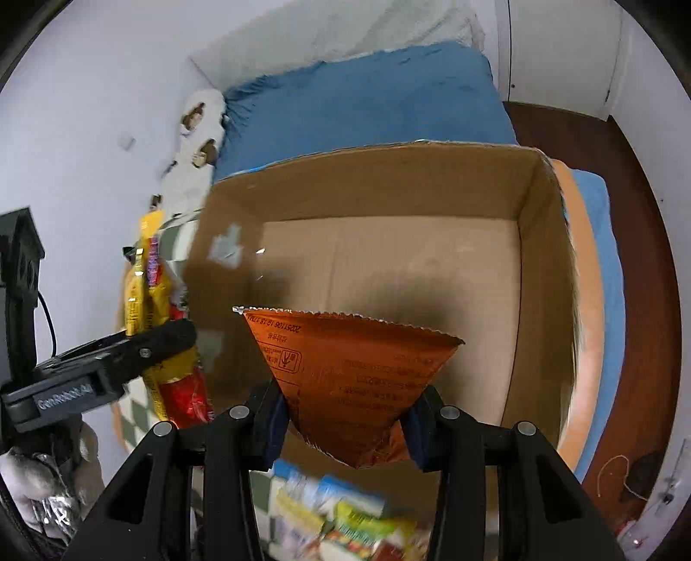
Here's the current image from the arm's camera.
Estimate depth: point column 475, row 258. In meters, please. about 0.224 meters
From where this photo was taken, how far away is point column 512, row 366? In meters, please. about 0.192 meters
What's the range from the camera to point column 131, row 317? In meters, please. about 0.119 meters
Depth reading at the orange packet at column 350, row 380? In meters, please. about 0.083 meters
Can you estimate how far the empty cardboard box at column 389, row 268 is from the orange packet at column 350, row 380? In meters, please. about 0.190 meters
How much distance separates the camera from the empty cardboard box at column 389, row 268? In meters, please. about 0.260 meters
